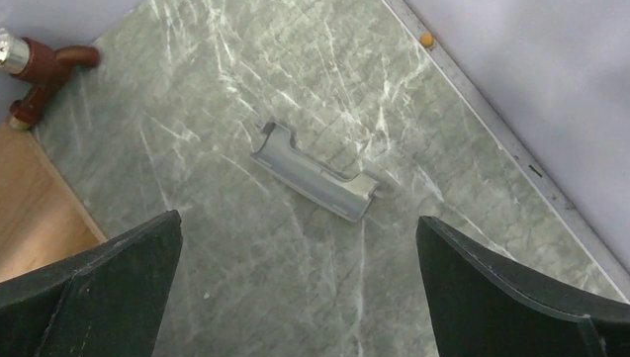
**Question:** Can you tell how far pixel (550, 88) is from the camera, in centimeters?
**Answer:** 24.1

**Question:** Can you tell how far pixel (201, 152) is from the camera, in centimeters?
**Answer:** 37.9

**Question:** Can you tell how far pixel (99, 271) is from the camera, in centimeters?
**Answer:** 9.4

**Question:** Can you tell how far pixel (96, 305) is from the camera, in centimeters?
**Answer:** 9.2

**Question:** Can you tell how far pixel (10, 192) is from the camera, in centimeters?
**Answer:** 41.0

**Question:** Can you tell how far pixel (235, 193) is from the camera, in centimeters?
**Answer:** 36.9

